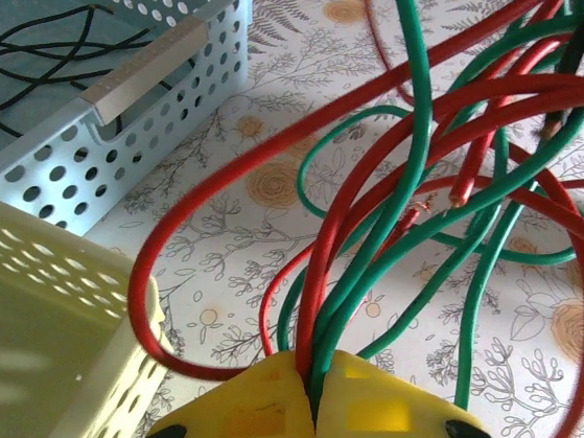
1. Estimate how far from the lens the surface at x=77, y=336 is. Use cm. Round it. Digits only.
21
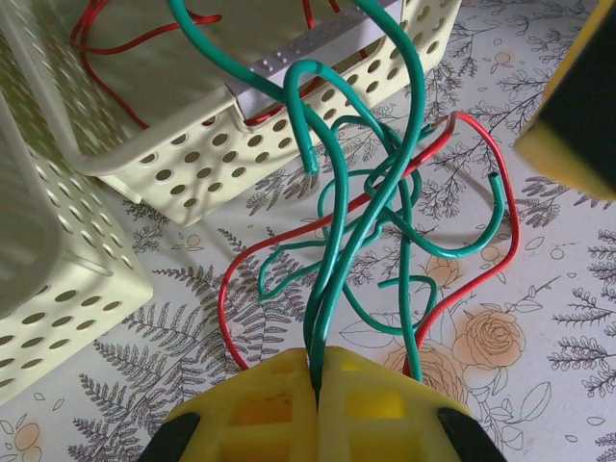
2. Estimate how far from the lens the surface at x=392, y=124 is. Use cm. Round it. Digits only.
22
